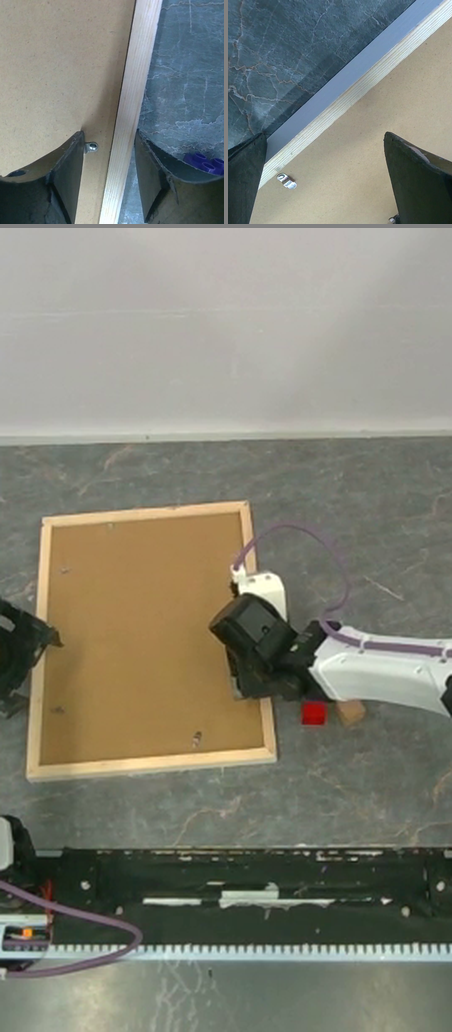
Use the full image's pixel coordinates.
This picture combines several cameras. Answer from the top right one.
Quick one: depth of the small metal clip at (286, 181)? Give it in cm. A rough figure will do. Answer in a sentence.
Its depth is about 17 cm.
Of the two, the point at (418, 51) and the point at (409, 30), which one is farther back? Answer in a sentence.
I think the point at (418, 51).
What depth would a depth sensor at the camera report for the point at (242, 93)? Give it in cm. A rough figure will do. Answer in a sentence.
I'd say 13 cm.
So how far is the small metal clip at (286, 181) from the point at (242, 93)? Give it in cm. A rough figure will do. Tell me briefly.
Looks like 9 cm.
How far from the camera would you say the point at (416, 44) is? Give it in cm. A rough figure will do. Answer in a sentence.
I'd say 14 cm.
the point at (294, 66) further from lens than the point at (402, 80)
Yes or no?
no
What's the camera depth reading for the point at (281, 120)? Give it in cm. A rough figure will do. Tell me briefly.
Depth: 15 cm.
